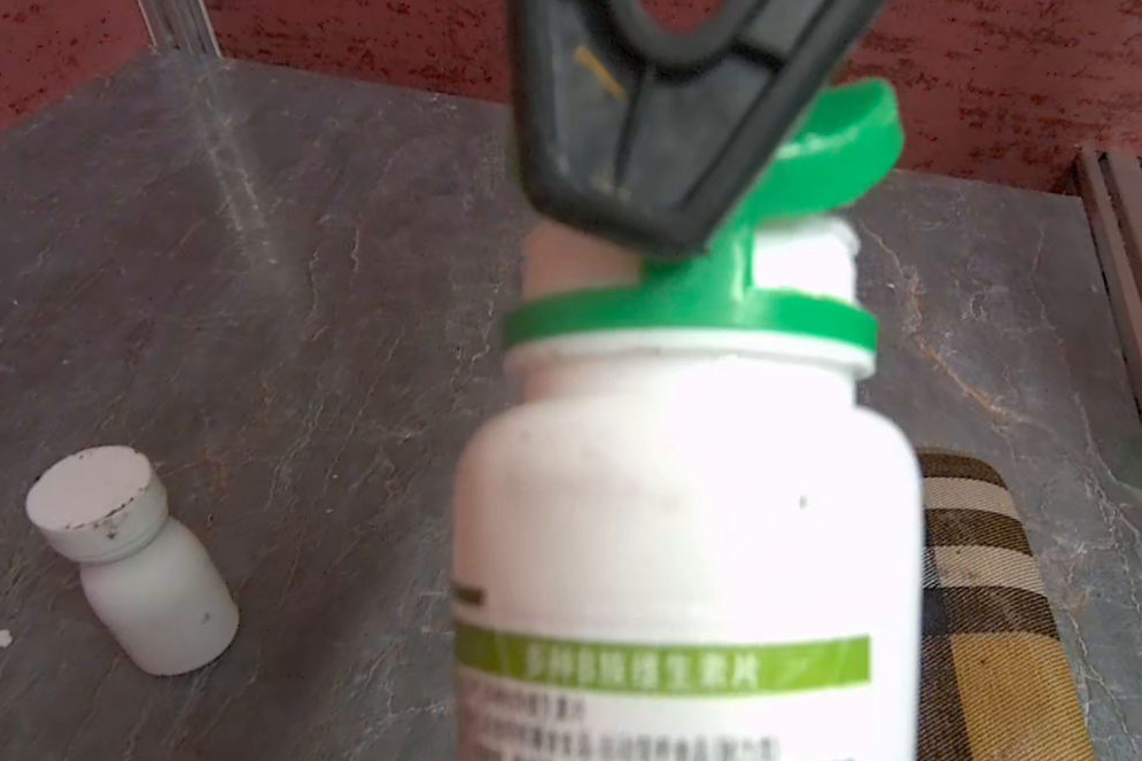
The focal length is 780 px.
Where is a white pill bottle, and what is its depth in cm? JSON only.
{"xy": [685, 502], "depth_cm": 6.3}
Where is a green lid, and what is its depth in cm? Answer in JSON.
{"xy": [831, 162], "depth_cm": 6.8}
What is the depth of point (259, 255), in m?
0.432
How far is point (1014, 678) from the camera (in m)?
0.240
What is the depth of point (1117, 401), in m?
0.389
